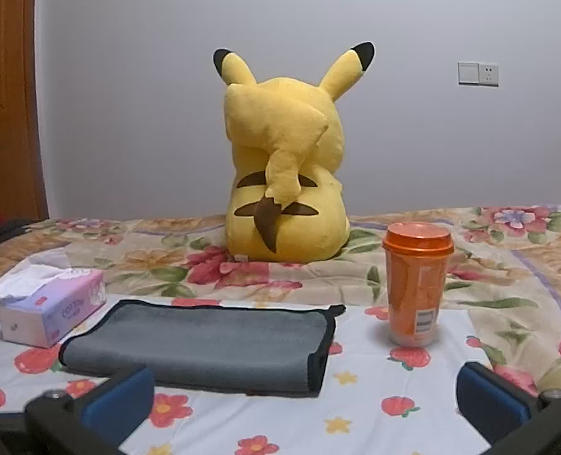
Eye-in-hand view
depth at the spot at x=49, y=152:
79 in.
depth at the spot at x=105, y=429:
4 in.
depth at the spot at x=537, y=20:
60 in.
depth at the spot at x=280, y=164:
32 in.
